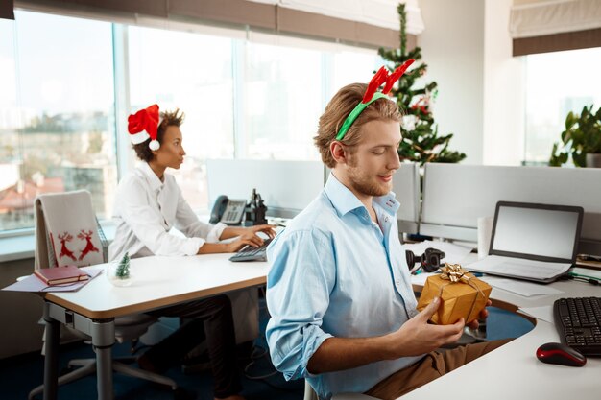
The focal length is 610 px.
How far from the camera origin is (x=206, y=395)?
2918 millimetres

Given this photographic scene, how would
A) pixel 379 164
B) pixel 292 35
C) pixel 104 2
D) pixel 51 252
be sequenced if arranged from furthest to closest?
1. pixel 292 35
2. pixel 104 2
3. pixel 51 252
4. pixel 379 164

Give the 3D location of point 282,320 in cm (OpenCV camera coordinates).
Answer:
(-4, 28, 140)

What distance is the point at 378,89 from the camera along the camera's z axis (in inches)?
64.3

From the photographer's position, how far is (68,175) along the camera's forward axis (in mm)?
3887

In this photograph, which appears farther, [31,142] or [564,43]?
[564,43]

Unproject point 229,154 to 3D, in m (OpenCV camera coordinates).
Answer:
(-0.57, -0.37, 4.93)

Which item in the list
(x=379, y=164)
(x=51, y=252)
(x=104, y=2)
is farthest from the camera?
(x=104, y=2)

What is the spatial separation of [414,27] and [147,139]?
3629mm

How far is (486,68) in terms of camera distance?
5.47 m

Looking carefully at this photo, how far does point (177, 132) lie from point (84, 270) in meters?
0.91

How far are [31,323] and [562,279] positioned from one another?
2.81 meters

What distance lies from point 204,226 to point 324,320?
1.85 meters

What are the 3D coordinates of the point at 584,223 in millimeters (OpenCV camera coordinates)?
(1143, 97, 2441)

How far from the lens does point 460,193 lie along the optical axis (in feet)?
9.25

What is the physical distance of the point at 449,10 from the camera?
18.7ft

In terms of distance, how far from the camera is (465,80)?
5.63m

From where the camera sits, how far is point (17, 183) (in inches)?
142

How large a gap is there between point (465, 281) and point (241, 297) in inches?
80.0

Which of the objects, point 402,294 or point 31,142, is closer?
point 402,294

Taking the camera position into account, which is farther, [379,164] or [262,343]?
[262,343]

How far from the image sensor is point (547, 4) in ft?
17.6

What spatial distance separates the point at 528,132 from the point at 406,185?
11.4 feet
